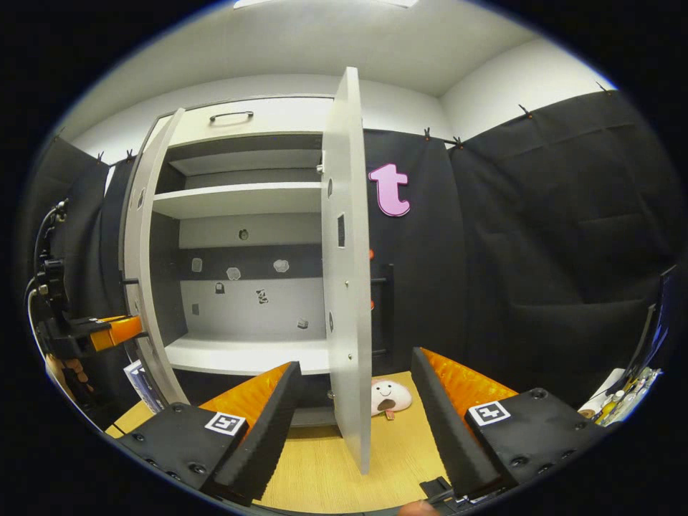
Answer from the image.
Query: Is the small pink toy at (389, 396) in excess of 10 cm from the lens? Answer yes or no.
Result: yes
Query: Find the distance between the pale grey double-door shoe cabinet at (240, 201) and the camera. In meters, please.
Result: 0.588 m
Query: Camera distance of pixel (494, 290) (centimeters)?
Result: 41.4 cm
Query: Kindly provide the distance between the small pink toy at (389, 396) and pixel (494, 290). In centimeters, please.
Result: 33.5 cm
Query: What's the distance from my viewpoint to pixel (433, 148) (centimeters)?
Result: 44.8 cm
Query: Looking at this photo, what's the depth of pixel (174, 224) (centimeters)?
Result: 70.5 cm
